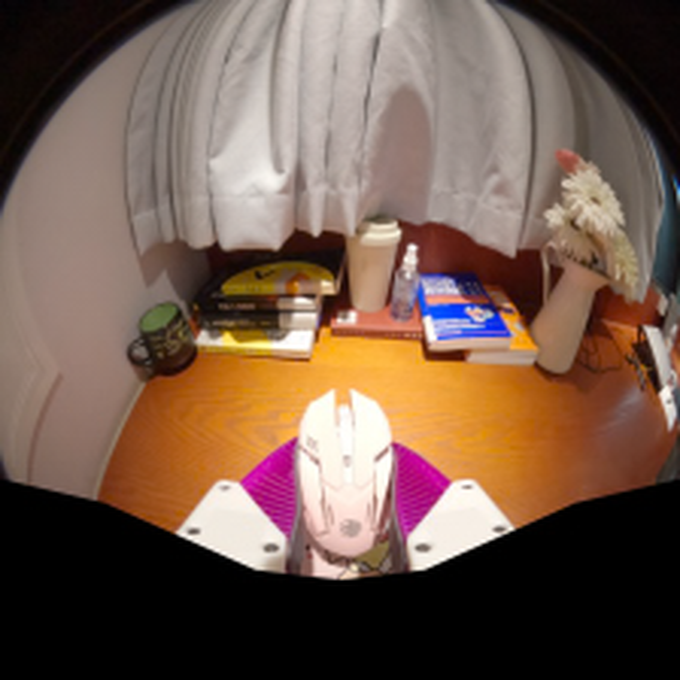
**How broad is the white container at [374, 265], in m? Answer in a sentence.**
The estimated width of the white container at [374, 265] is 0.068 m.

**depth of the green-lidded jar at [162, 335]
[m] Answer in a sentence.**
The image puts the green-lidded jar at [162, 335] at a depth of 0.342 m.

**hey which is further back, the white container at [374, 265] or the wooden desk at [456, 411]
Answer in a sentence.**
Comparing the wooden desk at [456, 411] and the white container at [374, 265], the more distant object is the white container.

